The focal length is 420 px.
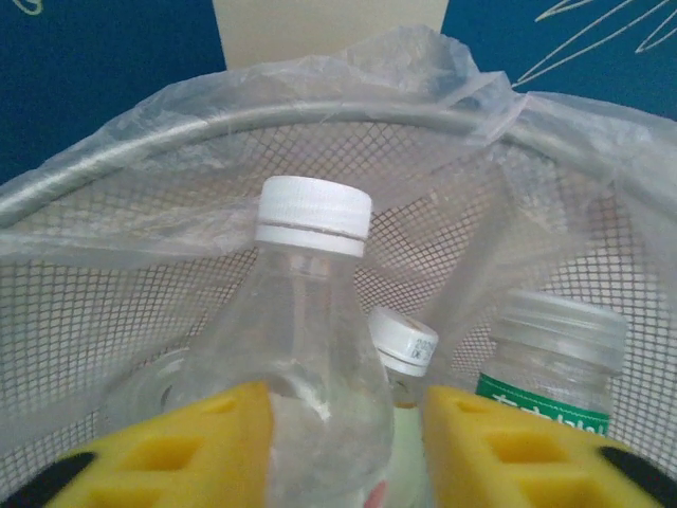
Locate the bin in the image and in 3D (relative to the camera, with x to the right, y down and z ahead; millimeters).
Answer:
(318, 118), at (-6, -43, 132)

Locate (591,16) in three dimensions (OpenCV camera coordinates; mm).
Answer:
(149, -140, 243)

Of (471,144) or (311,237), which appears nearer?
(311,237)

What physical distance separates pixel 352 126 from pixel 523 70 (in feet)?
0.636

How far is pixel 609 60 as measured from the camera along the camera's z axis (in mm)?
272

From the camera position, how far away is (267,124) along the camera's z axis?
13.3 centimetres

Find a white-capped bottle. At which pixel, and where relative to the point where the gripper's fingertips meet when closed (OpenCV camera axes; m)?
[308,319], offset (-0.009, -0.019, 0.010)

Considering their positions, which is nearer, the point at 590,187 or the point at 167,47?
the point at 590,187

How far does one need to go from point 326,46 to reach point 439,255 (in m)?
0.138

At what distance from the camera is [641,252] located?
122 mm

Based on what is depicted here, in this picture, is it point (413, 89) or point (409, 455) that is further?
point (409, 455)

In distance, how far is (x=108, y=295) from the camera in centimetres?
14.9

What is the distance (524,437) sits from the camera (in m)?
0.070

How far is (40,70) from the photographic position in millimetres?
220

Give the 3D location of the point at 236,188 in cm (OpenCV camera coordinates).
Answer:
(-3.6, -2.3, 14.6)

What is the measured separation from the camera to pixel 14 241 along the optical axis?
0.115 metres

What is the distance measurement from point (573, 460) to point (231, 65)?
0.242m

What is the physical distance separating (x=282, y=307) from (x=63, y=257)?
0.076m

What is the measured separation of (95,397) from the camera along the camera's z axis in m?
0.168
